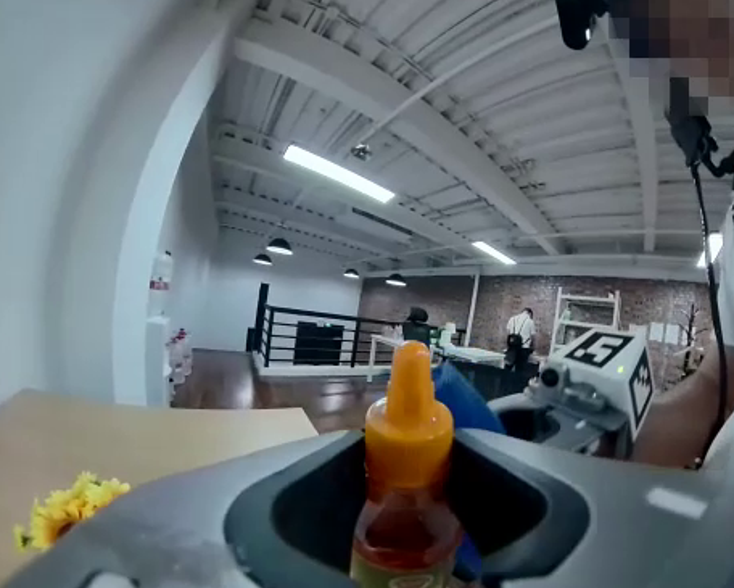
**Question:** Does the camera see pixel (552, 258) from a shorter distance than pixel (316, 397)? (yes/no)
**Answer:** No

**Question:** Give the depth of pixel (416, 244) relative to the camera. [metres]
**Answer:** 4.9 m

**Question:** distance from camera to pixel (569, 334), in metres?
**Answer:** 3.2 m

**Question:** Which is nearer to us in this shot, pixel (367, 266) or pixel (578, 116)?
**Answer:** Pixel (578, 116)

**Question:** What is the distance between the camera and pixel (538, 247), in metres?
**Answer:** 3.9 m

**Question:** need distance pixel (569, 334) to pixel (416, 244)
[metres]
**Answer:** 3.4 m

